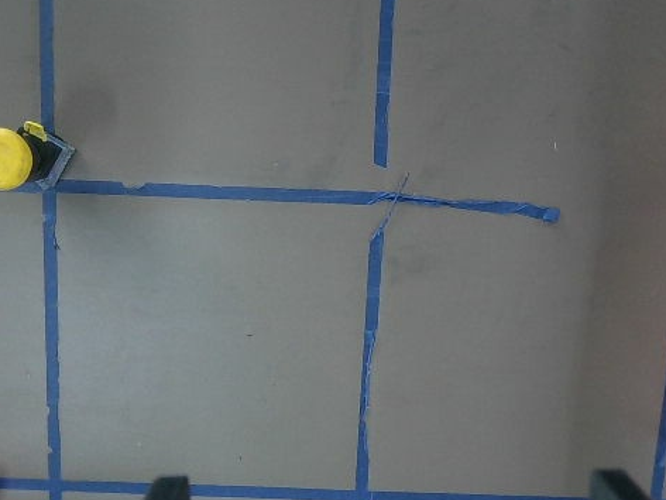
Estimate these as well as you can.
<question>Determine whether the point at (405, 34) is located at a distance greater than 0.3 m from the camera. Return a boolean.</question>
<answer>true</answer>
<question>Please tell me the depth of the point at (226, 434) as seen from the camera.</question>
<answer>0.510 m</answer>
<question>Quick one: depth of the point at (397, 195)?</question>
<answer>0.482 m</answer>
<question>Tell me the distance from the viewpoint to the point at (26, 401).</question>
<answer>0.506 m</answer>
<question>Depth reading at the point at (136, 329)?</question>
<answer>0.497 m</answer>
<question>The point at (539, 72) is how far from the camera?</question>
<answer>0.468 m</answer>
